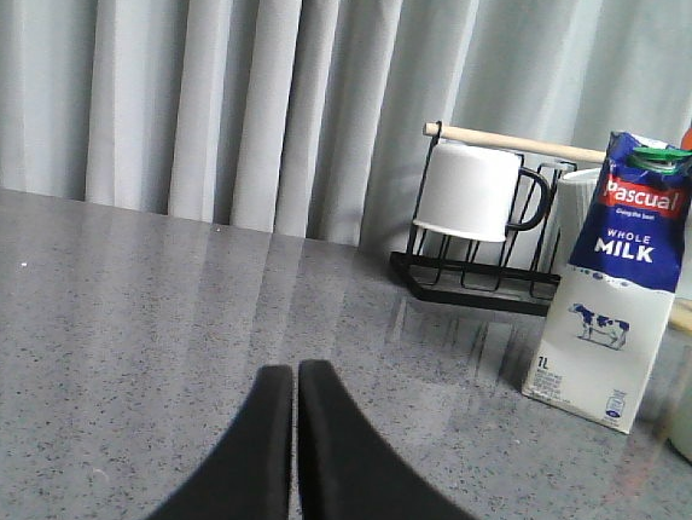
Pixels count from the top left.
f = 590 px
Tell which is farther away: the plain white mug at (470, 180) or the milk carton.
the plain white mug
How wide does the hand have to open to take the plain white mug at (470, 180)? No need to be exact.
~90 mm
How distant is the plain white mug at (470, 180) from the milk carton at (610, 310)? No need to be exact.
~210 mm
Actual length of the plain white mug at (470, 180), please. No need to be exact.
~128 mm
